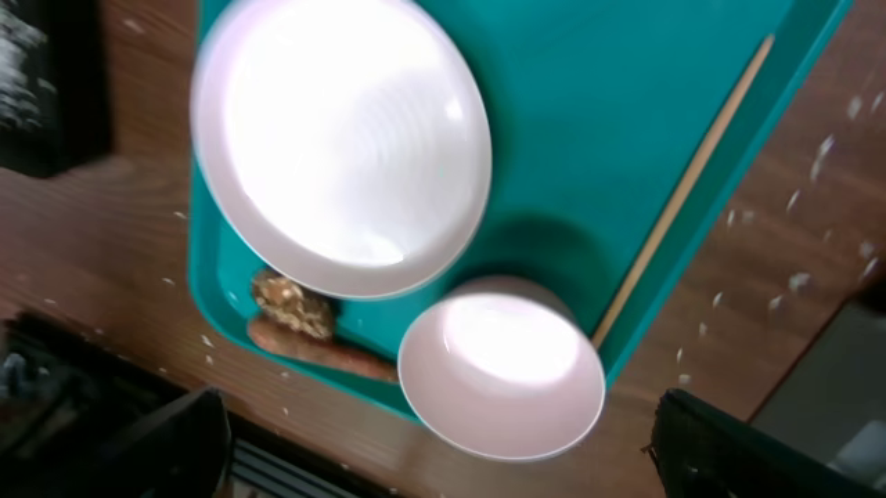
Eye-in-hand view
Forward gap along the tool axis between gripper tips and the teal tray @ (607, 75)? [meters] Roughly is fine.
About 0.17 meters along the axis.
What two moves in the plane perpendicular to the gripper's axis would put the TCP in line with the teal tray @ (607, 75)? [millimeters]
The gripper should go 85 millimeters to the right and 56 millimeters up.
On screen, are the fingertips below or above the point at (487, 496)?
The fingertips appear above the point at (487, 496) in the image.
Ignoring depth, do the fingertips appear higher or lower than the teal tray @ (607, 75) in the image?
The fingertips are lower in the image.
